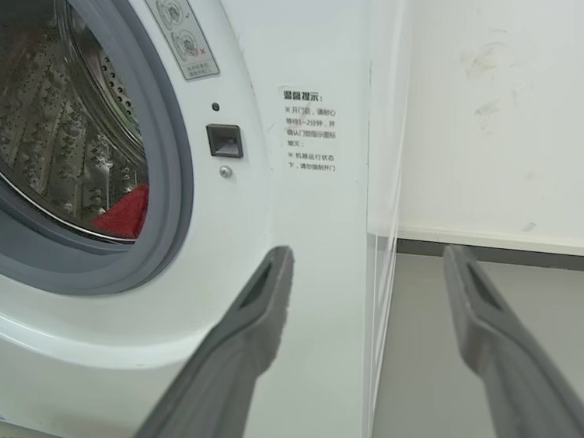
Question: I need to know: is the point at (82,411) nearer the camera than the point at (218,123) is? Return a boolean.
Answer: False

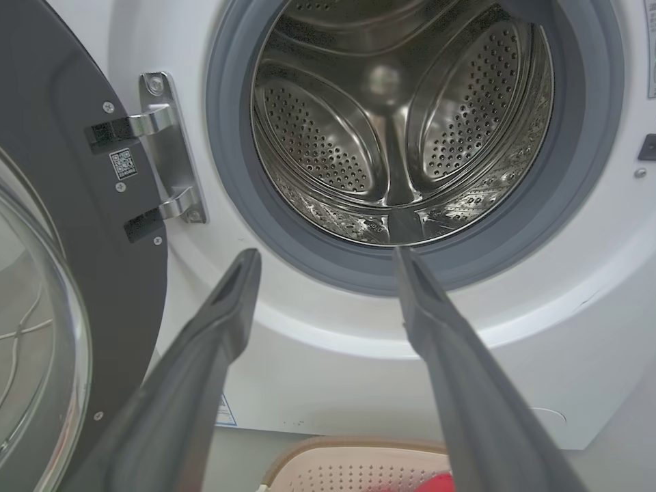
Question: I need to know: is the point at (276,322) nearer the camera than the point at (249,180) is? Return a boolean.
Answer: False

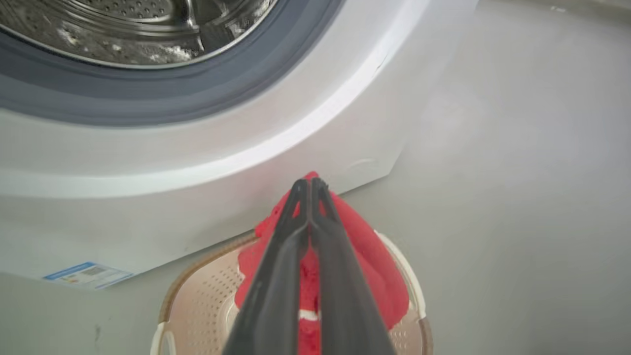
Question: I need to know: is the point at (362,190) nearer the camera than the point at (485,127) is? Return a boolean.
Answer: True

